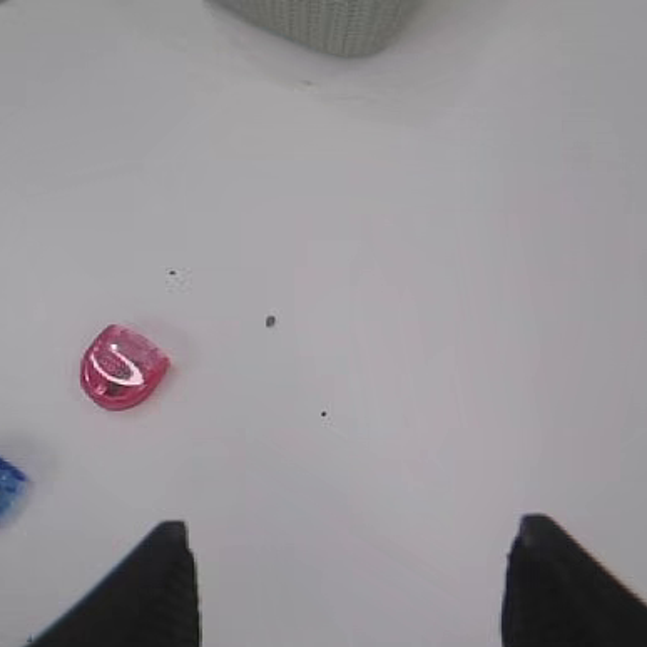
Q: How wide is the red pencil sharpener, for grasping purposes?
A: Maybe 1.5 inches.
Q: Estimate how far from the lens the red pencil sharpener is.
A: The depth is 16.2 inches.
